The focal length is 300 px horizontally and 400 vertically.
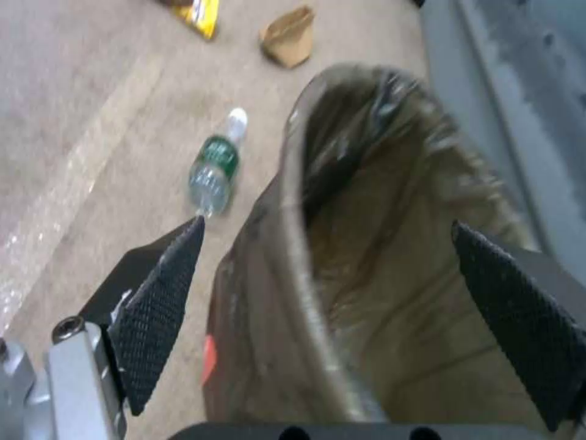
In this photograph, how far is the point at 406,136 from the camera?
255 millimetres

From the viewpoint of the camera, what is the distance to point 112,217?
327 mm

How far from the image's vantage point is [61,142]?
1.088 feet

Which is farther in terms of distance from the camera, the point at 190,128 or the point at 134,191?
the point at 190,128

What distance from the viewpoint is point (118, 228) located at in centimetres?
32.5

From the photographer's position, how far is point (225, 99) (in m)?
0.49

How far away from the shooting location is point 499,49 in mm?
757

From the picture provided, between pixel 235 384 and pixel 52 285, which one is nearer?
pixel 235 384

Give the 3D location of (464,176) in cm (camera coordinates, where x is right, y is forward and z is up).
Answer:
(14.8, 25.8, 3.0)

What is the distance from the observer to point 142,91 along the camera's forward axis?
0.41 meters

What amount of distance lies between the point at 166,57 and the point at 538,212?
2.191 feet

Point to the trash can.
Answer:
[342,257]

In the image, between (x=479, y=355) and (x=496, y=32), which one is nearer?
(x=479, y=355)

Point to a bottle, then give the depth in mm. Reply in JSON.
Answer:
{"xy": [215, 172], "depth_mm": 363}

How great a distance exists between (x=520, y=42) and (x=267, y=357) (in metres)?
0.86

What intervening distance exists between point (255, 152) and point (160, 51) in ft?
0.62

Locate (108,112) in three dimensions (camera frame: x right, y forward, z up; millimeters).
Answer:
(-235, 376, 105)

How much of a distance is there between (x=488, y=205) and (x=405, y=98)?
0.339 ft

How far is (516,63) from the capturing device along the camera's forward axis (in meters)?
0.69
